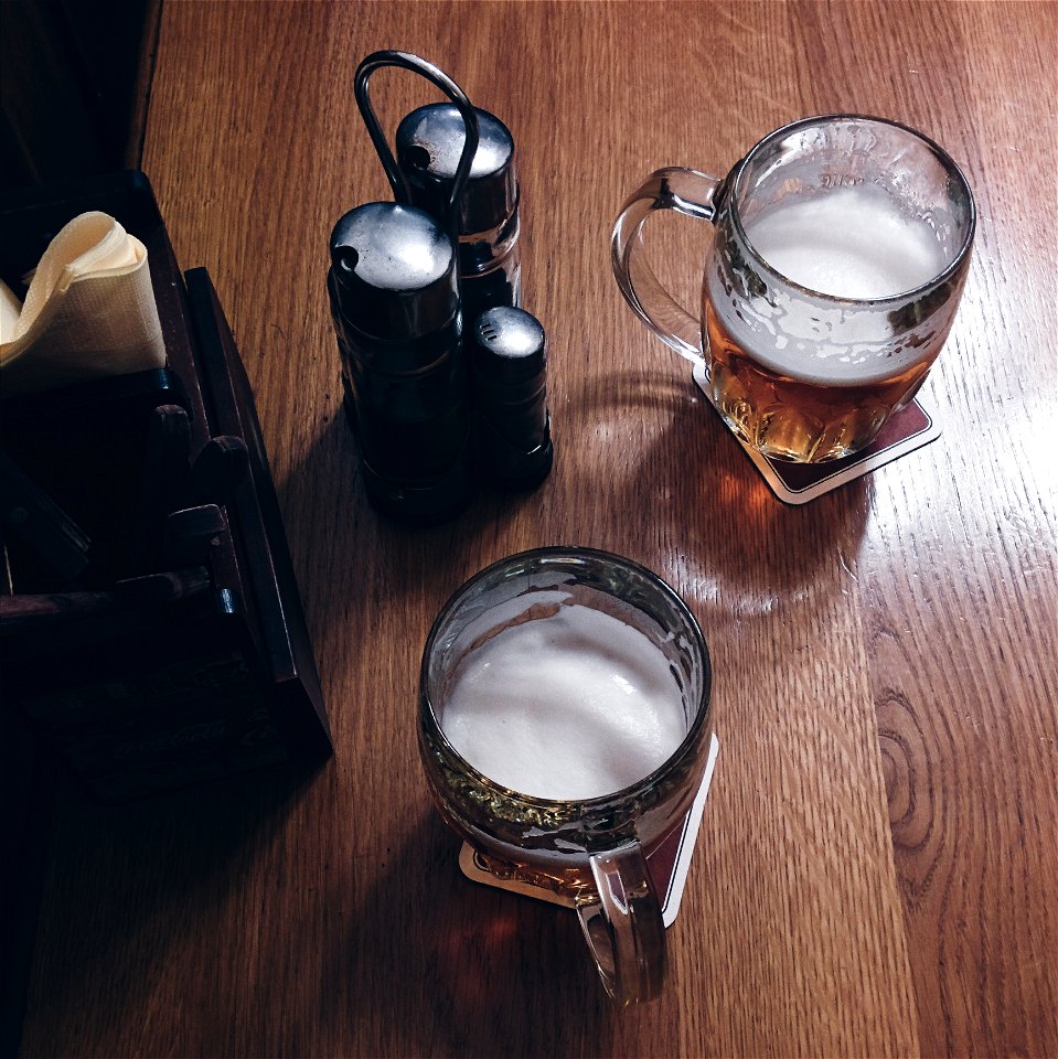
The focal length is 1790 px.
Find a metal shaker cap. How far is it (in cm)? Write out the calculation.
Pixel: (394, 270)
Edge pixels: (357, 206), (428, 333)
Size in the image = √((428 - 357)² + (333 - 206)²) = 145 px
Real size ≈ 5.1 cm
Depth = focal length × real size / size in the image = 1790 × 5.1 / 145 = 63.0 cm
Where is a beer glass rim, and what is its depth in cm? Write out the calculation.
Pixel: (569, 801)
Edge pixels: (419, 671), (711, 684)
Size in the image = √((711 - 419)² + (684 - 671)²) = 292 px
Real size ≈ 9.9 cm
Depth = focal length × real size / size in the image = 1790 × 9.9 / 292 = 60.7 cm
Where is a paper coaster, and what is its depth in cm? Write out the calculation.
Pixel: (658, 863)
Edge pixels: (468, 878), (695, 838)
Size in the image = √((695 - 468)² + (878 - 838)²) = 230 px
Real size ≈ 8.7 cm
Depth = focal length × real size / size in the image = 1790 × 8.7 / 230 = 67.7 cm
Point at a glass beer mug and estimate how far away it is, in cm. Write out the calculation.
Pixel: (572, 737)
Edge pixels: (535, 552), (621, 1002)
Size in the image = √((621 - 535)² + (1002 - 552)²) = 458 px
Real size ≈ 16.2 cm
Depth = focal length × real size / size in the image = 1790 × 16.2 / 458 = 63.3 cm
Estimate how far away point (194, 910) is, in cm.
67.9
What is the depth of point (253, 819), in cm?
69.5
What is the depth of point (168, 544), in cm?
59.1
